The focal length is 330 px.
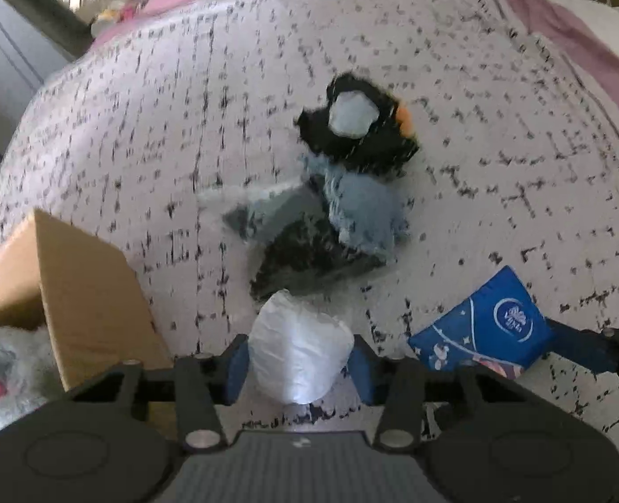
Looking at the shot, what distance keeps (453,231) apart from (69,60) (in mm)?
768

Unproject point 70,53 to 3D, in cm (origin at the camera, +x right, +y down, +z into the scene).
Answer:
(-49.3, -42.1, 45.9)

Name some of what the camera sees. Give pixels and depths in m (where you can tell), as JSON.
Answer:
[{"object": "grey plush", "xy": [2, 375]}, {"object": "cardboard box", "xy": [82, 287], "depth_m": 0.132}, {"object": "white crumpled wad", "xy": [299, 358], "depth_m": 0.130}, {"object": "patterned bedspread", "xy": [504, 180], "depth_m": 0.193}]

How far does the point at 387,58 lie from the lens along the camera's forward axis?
253 millimetres

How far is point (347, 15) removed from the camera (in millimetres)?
300

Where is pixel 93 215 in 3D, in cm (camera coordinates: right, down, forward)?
(-19.0, -3.3, 24.6)

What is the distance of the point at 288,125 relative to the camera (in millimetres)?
235

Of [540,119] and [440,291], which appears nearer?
[440,291]

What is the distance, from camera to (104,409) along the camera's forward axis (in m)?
0.058

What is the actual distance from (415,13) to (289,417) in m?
0.403

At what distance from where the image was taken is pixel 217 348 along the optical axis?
0.589ft

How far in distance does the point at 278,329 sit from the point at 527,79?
31.4 centimetres

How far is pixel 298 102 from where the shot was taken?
24.5 cm

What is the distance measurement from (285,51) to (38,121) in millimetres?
378

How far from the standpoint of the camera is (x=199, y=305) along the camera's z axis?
194 mm

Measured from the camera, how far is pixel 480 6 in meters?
0.305

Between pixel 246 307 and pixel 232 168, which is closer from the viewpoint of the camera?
pixel 246 307

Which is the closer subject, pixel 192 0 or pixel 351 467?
pixel 351 467
